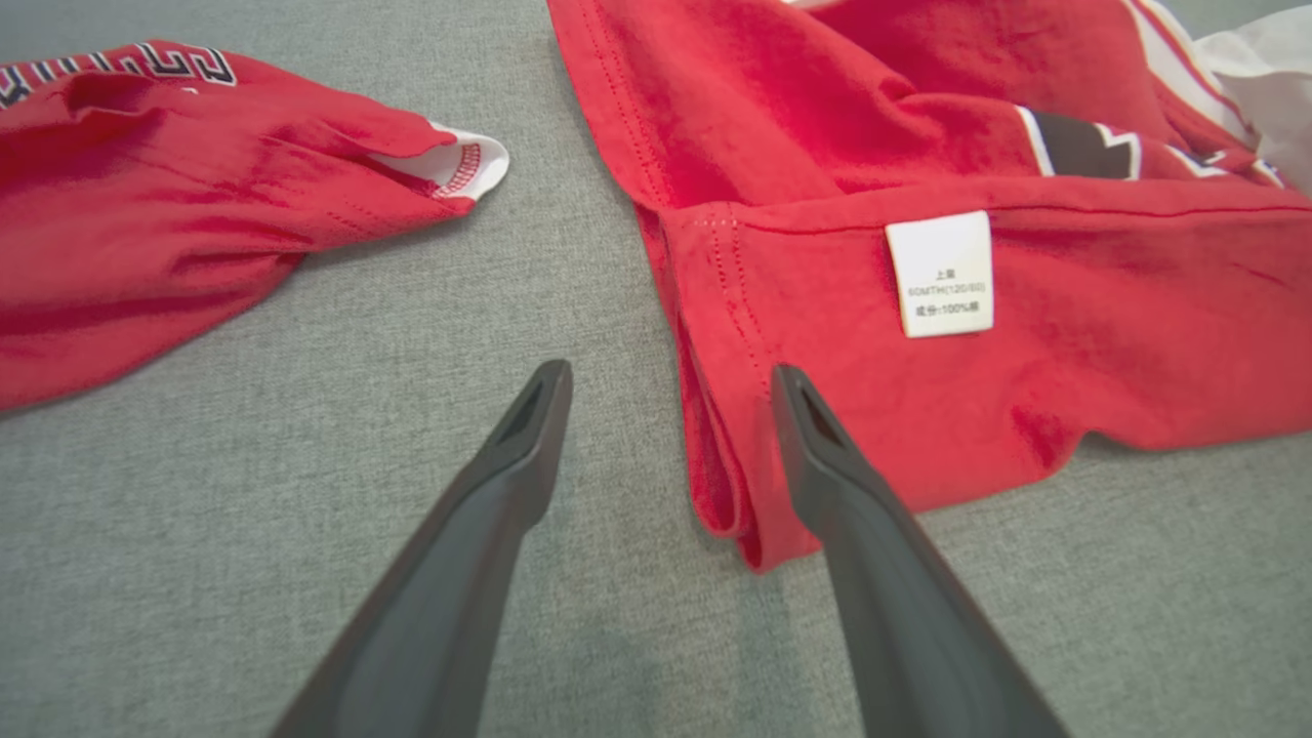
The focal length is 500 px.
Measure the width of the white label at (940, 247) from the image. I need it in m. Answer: 0.027 m
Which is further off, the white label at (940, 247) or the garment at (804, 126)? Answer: the garment
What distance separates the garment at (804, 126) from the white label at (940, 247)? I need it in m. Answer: 0.062 m
